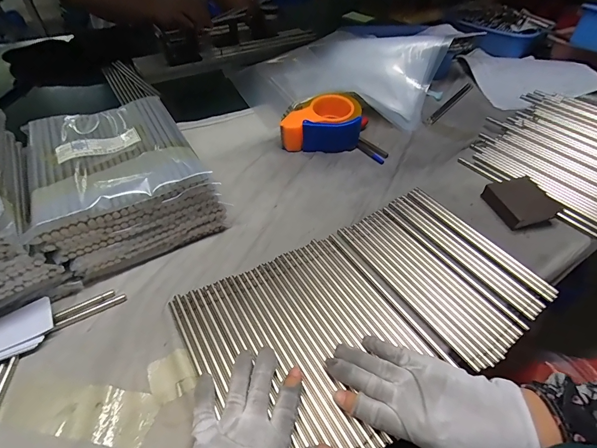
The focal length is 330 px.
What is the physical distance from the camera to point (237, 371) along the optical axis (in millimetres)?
321

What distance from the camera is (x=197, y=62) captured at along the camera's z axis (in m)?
0.811

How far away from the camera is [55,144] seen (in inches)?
16.50

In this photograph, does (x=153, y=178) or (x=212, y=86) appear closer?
(x=153, y=178)

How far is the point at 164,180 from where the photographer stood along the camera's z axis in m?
0.381

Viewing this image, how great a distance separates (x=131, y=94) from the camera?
0.729 meters

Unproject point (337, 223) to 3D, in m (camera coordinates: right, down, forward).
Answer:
(0.056, -0.001, 0.478)

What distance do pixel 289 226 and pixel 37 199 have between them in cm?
29.2

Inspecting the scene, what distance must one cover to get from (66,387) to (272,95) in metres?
0.584

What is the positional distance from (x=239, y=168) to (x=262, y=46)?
0.470 m

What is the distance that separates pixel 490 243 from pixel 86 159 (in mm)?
530

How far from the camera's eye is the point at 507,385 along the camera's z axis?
29.1cm

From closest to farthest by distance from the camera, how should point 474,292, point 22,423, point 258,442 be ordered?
point 258,442 → point 22,423 → point 474,292

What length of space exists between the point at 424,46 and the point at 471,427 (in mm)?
676

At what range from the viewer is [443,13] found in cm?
105.1

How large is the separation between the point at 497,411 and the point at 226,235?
13.81 inches

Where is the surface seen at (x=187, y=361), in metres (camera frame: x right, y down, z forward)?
(-0.113, 0.140, 0.339)

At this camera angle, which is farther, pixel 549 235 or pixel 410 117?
pixel 410 117

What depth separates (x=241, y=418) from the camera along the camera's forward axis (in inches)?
11.10

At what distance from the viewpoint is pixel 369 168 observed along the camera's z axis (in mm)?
570

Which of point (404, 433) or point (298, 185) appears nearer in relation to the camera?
point (404, 433)

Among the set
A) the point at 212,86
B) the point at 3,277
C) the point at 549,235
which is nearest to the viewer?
the point at 3,277

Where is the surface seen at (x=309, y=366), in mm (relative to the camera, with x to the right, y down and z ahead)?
(11, 143, 334)
